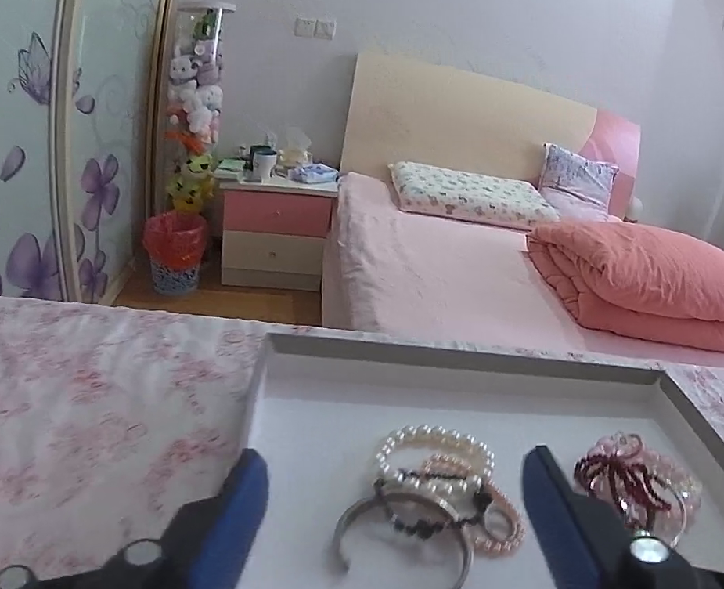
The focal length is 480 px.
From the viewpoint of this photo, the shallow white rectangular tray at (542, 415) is 326 millimeters away.
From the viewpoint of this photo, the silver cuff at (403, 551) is 212 millimeters away.
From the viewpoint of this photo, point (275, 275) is 2000 millimeters away.
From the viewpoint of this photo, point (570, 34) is 1938 millimeters away.
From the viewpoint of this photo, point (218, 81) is 1803 millimeters away.
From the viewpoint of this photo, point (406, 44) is 1946 millimeters away.
